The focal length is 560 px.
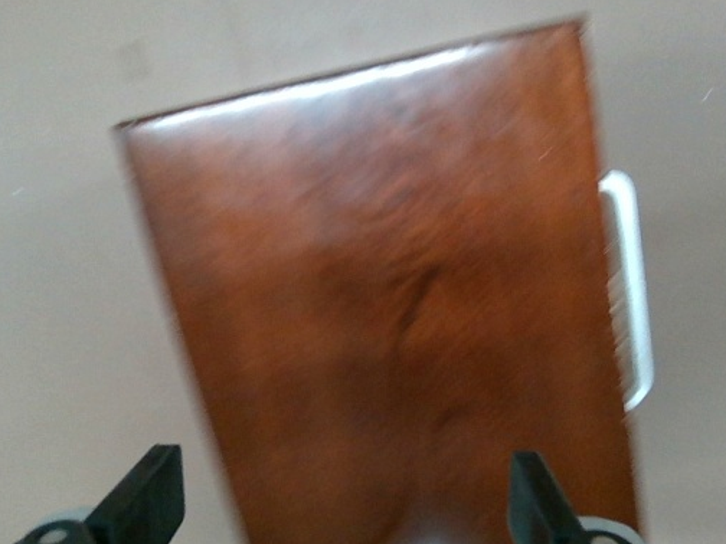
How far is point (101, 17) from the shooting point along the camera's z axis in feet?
1.605

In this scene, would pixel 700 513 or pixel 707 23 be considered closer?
pixel 707 23

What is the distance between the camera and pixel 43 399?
0.573m

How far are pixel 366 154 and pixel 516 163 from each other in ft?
0.267

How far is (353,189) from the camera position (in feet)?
1.014

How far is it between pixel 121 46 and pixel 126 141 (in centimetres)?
24.1

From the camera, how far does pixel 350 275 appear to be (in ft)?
1.049

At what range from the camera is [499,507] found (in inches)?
13.82

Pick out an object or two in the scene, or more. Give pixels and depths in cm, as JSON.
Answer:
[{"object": "glossy box", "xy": [385, 301], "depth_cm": 32.2}, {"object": "handle", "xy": [631, 287], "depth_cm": 53.0}]

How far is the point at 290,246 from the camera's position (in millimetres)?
317

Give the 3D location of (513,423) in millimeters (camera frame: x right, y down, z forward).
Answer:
(91, 92, 337)

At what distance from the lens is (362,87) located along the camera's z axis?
0.298m

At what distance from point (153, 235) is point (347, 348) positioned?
0.130 meters

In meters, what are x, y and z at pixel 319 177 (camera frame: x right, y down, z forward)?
(-0.024, -0.052, 0.308)

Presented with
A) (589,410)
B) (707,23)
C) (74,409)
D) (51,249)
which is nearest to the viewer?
(589,410)

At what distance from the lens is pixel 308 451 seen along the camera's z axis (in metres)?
0.346

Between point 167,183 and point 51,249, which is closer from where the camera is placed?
point 167,183

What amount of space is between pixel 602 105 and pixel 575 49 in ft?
0.757
